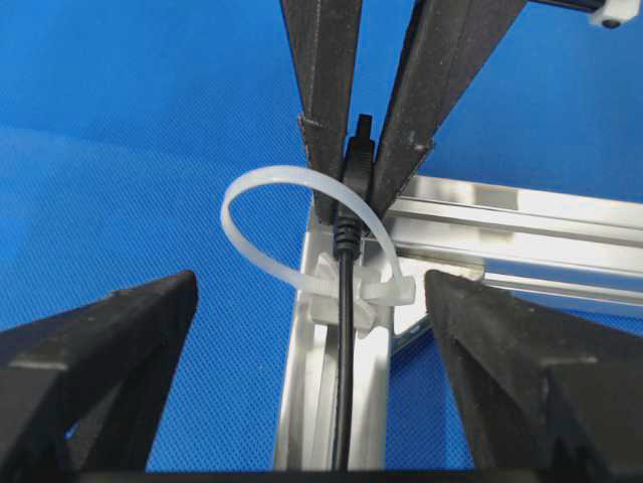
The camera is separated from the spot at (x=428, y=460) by 183 millimetres.
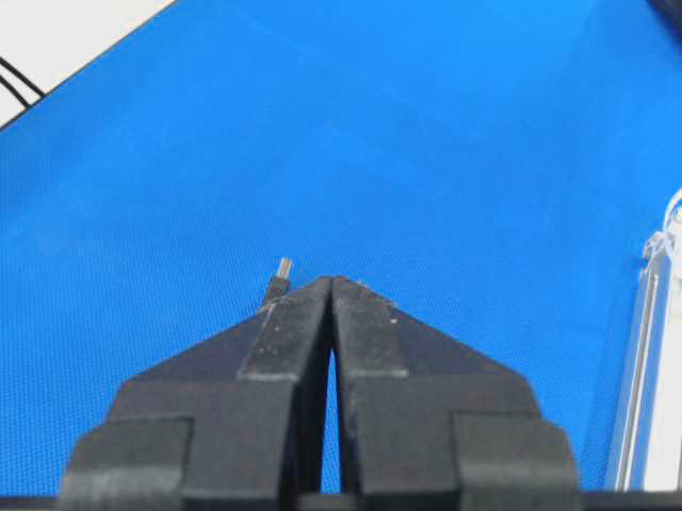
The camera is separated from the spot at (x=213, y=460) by 78 millimetres.
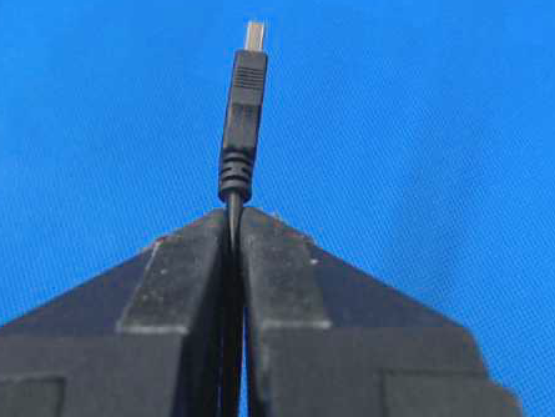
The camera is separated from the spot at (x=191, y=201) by 271 millimetres.
